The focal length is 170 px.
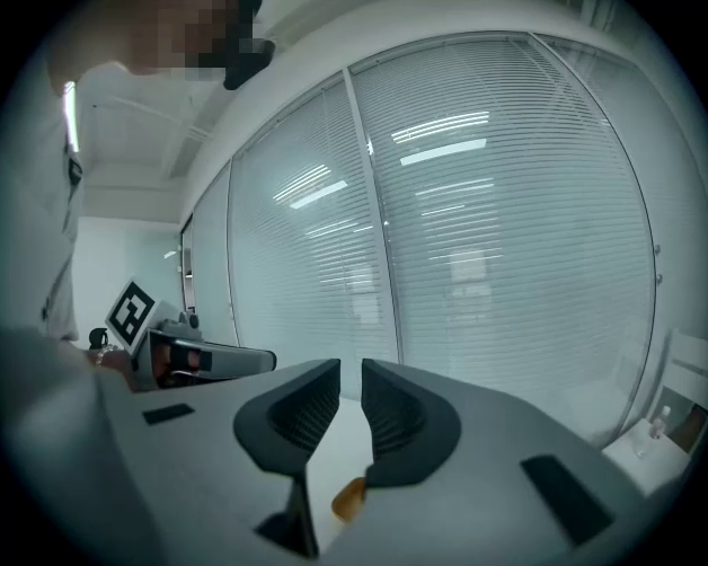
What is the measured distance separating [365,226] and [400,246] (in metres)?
0.14

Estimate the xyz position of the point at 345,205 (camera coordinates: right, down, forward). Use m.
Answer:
(-0.032, -0.291, 0.607)

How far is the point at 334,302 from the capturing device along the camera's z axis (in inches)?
26.02

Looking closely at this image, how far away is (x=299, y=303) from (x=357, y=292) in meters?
0.30

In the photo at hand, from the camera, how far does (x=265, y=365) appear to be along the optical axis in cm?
14.6

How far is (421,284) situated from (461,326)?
17.7 centimetres

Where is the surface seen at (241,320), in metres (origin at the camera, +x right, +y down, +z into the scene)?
(-0.753, 0.255, 1.017)

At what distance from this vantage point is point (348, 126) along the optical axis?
573 mm

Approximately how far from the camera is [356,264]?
0.60 metres

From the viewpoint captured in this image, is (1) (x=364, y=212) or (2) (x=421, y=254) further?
(1) (x=364, y=212)

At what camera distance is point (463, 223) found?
1.405ft

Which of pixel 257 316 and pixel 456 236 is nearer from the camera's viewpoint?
pixel 456 236

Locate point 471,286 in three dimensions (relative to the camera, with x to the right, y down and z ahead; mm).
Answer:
(338, 12, 430)

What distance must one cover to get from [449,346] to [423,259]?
0.28 metres

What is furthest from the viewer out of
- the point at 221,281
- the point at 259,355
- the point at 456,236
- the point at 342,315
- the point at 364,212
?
the point at 221,281

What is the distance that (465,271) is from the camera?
17.24 inches

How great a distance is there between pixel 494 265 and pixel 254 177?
1302 mm

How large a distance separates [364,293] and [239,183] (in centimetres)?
120.2

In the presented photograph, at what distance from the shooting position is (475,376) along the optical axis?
42.5 cm

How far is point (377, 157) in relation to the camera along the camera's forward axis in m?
0.54

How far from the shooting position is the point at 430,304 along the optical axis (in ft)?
1.62

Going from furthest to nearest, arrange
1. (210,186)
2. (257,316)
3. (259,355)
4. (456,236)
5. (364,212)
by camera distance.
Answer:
(210,186), (257,316), (364,212), (456,236), (259,355)
